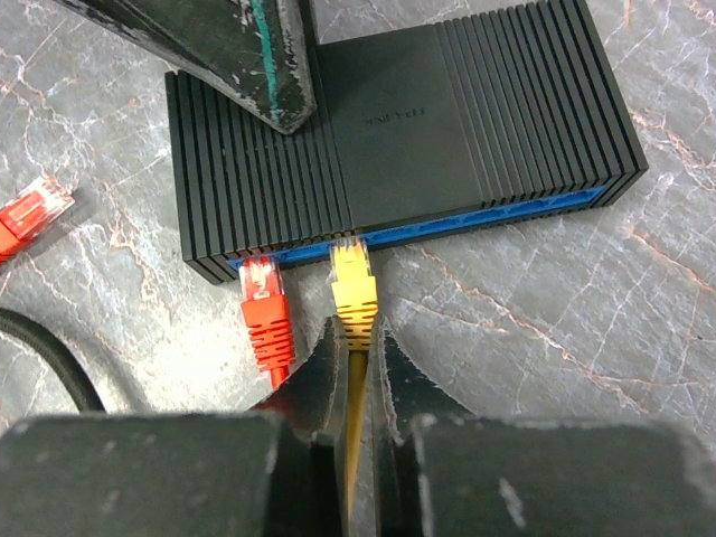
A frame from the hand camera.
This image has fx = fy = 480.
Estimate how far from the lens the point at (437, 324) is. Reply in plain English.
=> Roughly 15.8 centimetres.
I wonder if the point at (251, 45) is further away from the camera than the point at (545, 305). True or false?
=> false
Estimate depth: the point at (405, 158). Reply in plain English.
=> I'd say 14.5 centimetres.
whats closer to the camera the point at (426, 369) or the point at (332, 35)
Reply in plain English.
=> the point at (426, 369)
